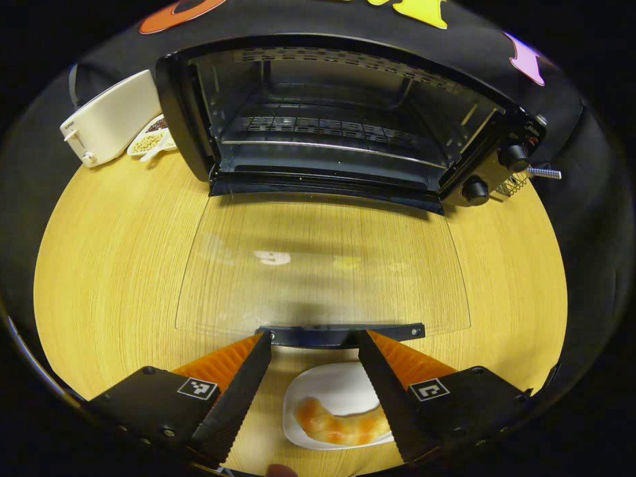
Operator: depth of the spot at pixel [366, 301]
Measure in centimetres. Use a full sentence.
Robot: Looking through the camera, the spot at pixel [366, 301] is about 18.9 cm away.
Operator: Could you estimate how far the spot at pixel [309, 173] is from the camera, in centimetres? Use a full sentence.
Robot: From the look of it, the spot at pixel [309, 173] is 21.2 cm from the camera.
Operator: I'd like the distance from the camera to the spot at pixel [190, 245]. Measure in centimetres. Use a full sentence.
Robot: Measured from the camera, the spot at pixel [190, 245] is 19.6 cm away.
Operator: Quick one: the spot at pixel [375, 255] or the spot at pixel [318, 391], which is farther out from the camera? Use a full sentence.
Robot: Comparing how far the spot at pixel [318, 391] and the spot at pixel [375, 255] are from the camera, the farther is the spot at pixel [375, 255].
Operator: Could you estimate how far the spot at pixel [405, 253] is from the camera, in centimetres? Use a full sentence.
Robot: Measured from the camera, the spot at pixel [405, 253] is 21.6 cm away.
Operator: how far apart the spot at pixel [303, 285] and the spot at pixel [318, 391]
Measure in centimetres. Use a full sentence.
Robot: A string stretched from the spot at pixel [303, 285] to the spot at pixel [318, 391] would measure 11.2 cm.
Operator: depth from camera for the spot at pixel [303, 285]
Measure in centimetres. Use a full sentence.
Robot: The distance from the camera to the spot at pixel [303, 285] is 19.2 cm.
